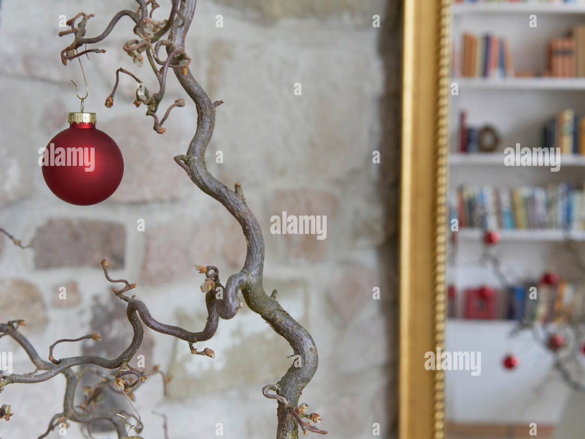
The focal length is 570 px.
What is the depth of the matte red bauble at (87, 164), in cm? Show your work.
Edges: (81, 112), (81, 206)
Actual size ≈ 7.2 cm
Size in pixels = 206 − 112 = 94 px
Depth = focal length × actual size / size in pixels = 570 × 7.2 / 94 = 43.7 cm
